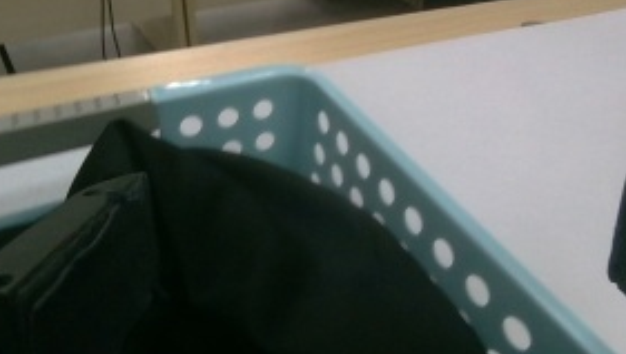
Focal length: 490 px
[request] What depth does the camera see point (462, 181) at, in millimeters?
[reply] about 280 mm
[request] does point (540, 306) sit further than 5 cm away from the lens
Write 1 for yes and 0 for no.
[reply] 1
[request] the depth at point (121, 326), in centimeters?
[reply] about 7.7 cm
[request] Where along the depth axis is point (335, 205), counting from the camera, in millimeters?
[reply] about 165 mm
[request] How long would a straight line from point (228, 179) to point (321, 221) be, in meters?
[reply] about 0.034 m
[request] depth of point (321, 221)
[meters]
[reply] about 0.160 m
